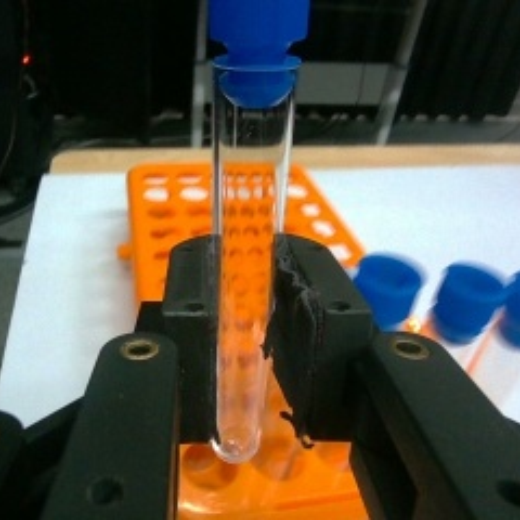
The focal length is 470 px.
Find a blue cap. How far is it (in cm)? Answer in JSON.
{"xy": [471, 291], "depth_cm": 12.4}
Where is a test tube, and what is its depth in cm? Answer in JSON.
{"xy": [254, 89], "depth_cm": 6.6}
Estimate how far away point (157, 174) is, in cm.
31.7
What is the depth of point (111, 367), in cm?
6.7
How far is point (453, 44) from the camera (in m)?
2.165
